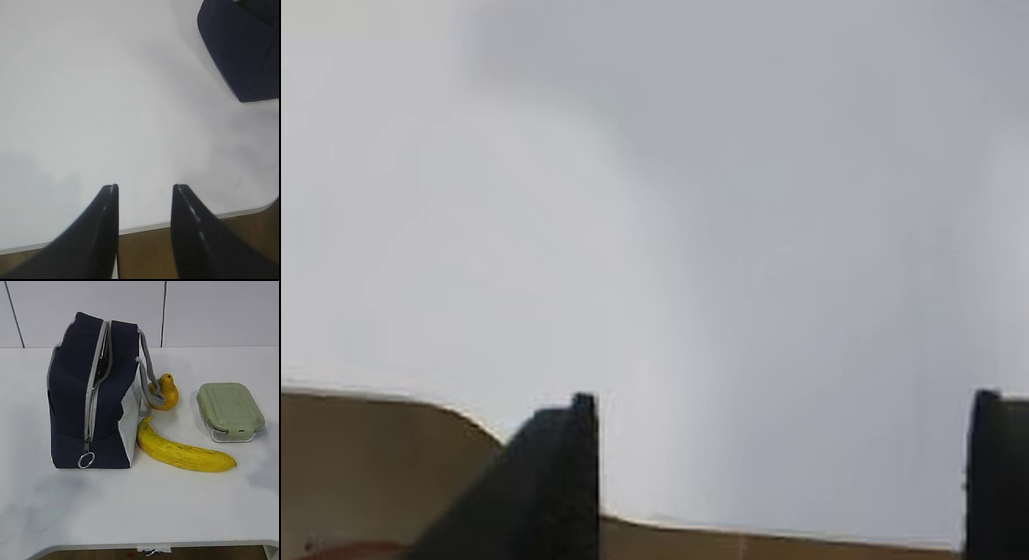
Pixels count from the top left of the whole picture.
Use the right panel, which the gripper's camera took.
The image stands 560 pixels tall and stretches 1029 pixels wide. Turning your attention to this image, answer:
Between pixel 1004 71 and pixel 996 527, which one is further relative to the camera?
pixel 1004 71

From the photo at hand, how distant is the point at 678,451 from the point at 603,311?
39 millimetres

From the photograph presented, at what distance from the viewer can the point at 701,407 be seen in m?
0.310

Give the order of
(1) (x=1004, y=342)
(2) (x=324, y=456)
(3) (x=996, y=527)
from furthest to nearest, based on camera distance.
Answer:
(2) (x=324, y=456), (1) (x=1004, y=342), (3) (x=996, y=527)

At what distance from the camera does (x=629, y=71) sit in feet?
1.072

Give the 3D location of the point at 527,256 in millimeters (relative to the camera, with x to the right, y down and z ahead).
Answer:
(-31, -6, 320)

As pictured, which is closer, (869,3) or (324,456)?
(869,3)

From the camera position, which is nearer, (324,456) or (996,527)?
(996,527)

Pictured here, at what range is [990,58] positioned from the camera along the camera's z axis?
0.320 m

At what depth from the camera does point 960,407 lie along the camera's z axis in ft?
0.998

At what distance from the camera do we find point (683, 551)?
107.0cm

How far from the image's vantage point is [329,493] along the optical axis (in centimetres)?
109.3

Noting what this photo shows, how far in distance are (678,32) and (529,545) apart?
0.249 m

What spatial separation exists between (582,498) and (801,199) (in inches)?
8.49

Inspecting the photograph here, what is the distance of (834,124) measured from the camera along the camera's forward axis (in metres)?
0.320

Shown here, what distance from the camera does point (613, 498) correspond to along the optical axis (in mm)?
308

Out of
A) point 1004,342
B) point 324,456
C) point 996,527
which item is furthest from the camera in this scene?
point 324,456

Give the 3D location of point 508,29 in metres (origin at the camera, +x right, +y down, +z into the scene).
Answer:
(-0.037, -0.064, 0.332)

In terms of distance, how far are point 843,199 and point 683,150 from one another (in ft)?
0.138

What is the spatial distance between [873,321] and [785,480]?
0.044 meters

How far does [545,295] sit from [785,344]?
0.060 m

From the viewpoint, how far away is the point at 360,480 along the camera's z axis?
42.97 inches

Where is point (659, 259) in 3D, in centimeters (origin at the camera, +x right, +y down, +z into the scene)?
(0.1, -0.5, 31.7)
